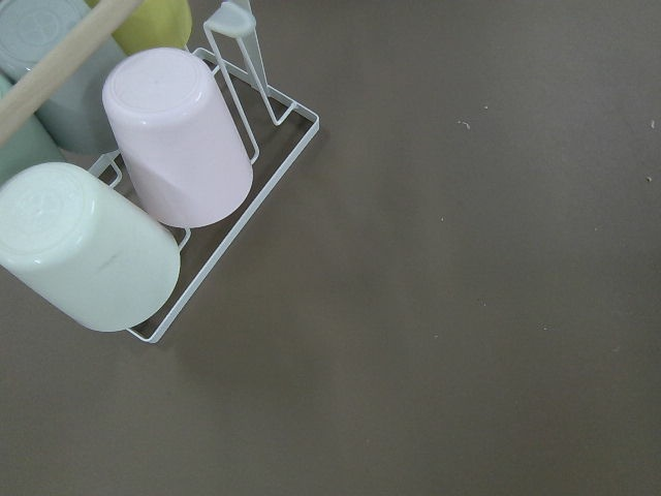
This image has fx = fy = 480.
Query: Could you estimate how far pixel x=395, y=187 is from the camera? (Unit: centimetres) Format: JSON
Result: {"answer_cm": 40}
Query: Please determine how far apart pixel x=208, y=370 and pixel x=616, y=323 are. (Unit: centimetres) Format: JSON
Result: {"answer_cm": 31}
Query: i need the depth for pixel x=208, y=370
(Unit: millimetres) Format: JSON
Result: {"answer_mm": 353}
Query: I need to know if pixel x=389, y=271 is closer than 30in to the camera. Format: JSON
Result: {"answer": true}
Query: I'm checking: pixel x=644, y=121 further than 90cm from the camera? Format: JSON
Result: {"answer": false}
